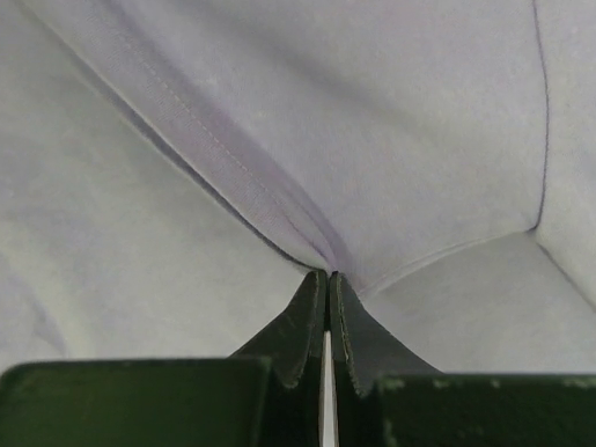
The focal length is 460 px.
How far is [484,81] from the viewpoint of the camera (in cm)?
13.5

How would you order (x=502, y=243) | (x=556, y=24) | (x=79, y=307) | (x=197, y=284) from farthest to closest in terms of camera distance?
(x=79, y=307), (x=197, y=284), (x=502, y=243), (x=556, y=24)

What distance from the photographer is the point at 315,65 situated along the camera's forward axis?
0.14 meters

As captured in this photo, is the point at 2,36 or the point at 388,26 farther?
the point at 2,36

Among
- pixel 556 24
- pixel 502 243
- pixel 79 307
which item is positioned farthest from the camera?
pixel 79 307

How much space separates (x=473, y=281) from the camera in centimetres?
16.3

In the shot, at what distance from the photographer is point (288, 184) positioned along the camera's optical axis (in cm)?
15.6

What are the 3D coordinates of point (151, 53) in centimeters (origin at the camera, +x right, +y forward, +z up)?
(-4.8, 15.2, 5.5)

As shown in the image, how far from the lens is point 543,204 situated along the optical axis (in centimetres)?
14.7

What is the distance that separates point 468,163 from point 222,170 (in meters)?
0.08

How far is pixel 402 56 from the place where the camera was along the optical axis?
0.448ft

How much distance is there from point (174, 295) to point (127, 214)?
1.57 inches

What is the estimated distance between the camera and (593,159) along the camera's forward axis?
0.14 m

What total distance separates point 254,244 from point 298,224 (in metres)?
0.03

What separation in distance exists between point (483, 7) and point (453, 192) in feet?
0.18

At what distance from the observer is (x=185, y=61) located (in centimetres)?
15.2

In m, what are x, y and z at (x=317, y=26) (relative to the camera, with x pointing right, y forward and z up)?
(0.006, 0.140, 0.061)

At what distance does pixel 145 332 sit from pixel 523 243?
0.17 metres

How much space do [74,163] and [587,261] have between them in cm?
19.7

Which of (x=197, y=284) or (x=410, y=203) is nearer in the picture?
(x=410, y=203)

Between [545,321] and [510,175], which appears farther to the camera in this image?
[545,321]

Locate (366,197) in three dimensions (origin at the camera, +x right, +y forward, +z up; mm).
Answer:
(23, 152, 9)

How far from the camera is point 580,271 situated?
0.508 feet
